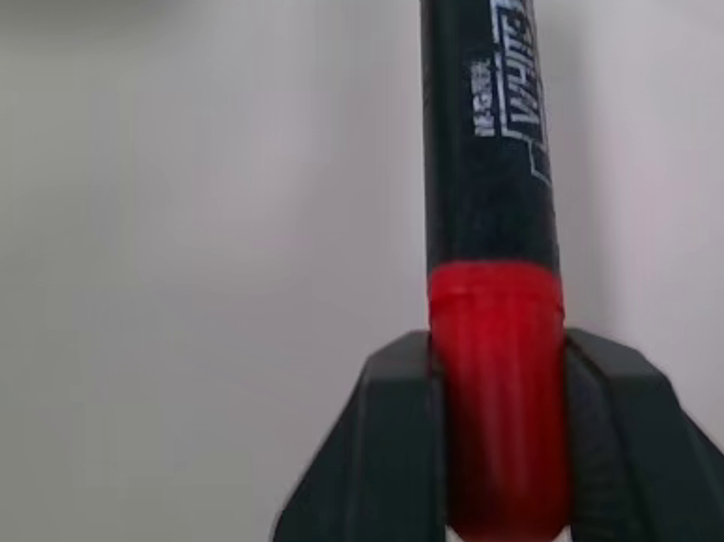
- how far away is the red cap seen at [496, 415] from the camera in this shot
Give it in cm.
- 8.2 centimeters.
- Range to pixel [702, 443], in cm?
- Around 6.7 centimeters.
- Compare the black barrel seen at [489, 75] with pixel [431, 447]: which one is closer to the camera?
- Pixel [431, 447].
